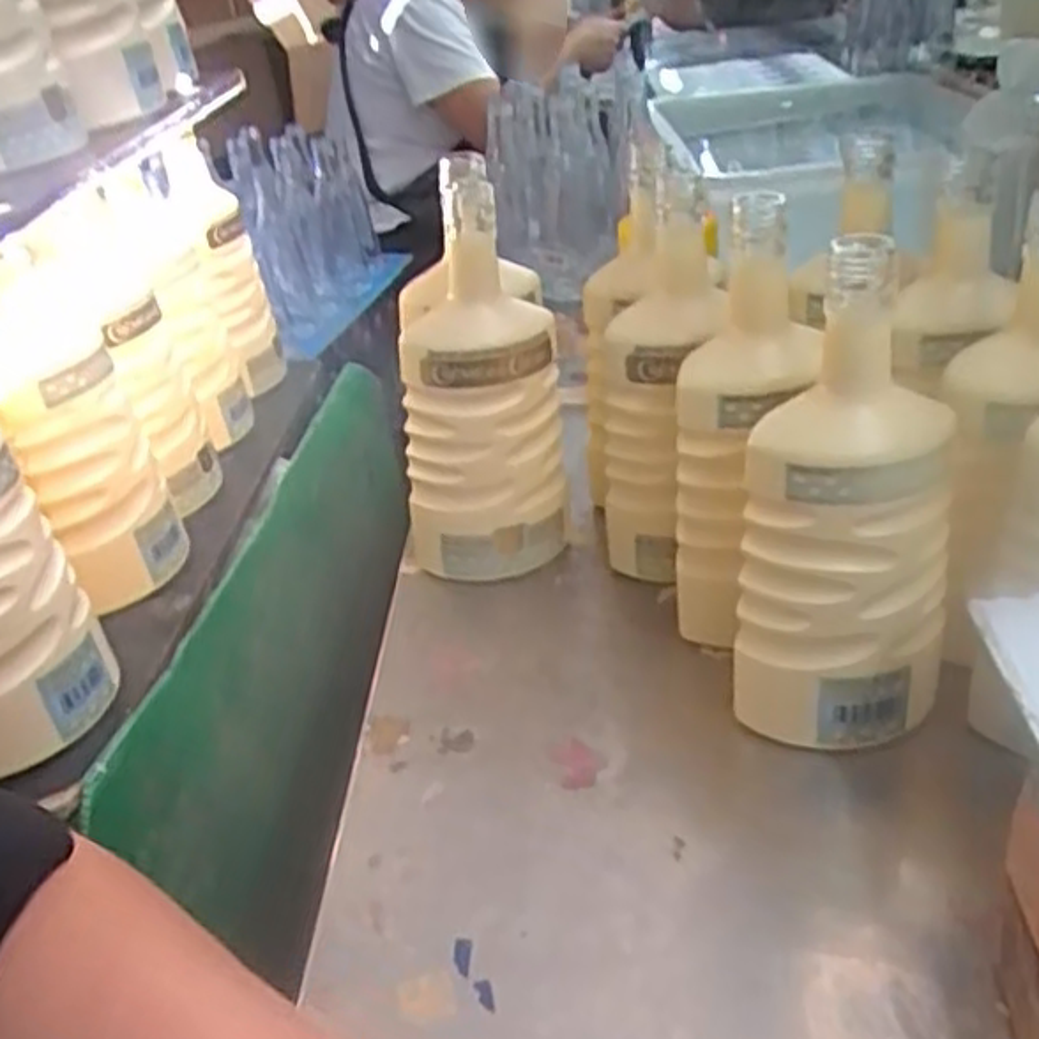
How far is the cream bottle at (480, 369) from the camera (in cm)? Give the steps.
Edge pixels: (456, 155), (483, 582)
True size ≈ 28.0 cm
Size in pixels = √((483 − 456)² + (582 − 155)²) = 428 px
Focal length ≈ 1050 px
Depth = focal length × true size ÷ size in pixels = 1050 × 28.0 ÷ 428 = 68.7 cm
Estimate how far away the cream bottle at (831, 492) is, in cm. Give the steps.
Edge pixels: (862, 236), (828, 749)
True size ≈ 25.4 cm
Size in pixels = √((862 − 828)² + (749 − 236)²) = 514 px
Depth = focal length × true size ÷ size in pixels = 1050 × 25.4 ÷ 514 = 51.9 cm
